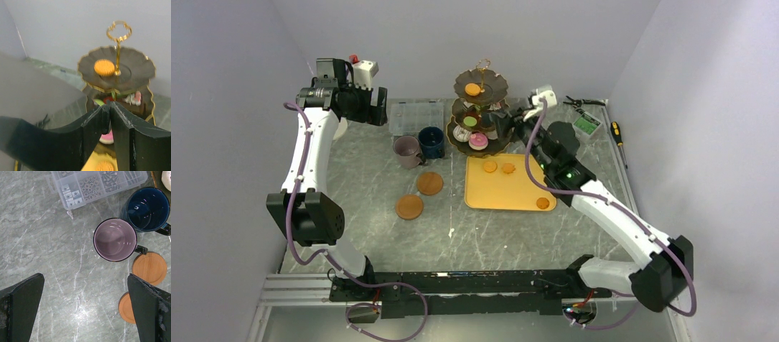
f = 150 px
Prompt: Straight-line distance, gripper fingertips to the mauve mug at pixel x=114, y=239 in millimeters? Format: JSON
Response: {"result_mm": 258}

